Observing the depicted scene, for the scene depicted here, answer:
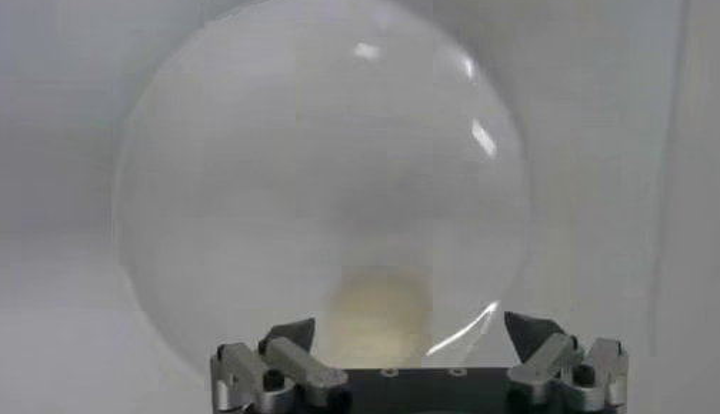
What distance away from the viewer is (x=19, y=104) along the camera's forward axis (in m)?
0.321

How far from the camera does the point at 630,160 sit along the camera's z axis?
0.448m

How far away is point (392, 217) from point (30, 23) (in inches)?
11.04

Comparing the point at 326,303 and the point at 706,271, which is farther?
the point at 706,271

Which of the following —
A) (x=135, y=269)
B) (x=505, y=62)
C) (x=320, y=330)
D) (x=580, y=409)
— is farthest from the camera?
(x=505, y=62)

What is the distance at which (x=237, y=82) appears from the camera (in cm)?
34.5

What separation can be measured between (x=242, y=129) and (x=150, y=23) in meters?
0.094

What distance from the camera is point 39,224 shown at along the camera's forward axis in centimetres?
32.6

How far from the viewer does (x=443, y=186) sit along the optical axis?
1.288 ft

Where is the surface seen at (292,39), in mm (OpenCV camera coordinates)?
(-49, -122, 348)

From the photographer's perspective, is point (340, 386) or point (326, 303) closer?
point (340, 386)

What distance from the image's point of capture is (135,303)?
1.045 feet

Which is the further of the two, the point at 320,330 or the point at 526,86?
the point at 526,86

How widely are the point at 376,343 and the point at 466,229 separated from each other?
4.96 inches

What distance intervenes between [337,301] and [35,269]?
20.7 centimetres

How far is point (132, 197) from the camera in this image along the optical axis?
1.060 feet

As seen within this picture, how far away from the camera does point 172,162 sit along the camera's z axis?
33.5 cm

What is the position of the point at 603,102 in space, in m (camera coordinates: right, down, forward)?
(0.233, -0.101, 0.437)

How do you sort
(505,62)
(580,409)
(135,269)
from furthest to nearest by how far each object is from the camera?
(505,62) > (135,269) > (580,409)

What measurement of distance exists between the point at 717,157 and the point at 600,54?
0.479 feet

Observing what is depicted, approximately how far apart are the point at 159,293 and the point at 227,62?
0.167 meters

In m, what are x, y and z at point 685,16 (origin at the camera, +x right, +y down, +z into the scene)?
(0.331, -0.194, 0.458)

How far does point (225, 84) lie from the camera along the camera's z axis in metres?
0.342
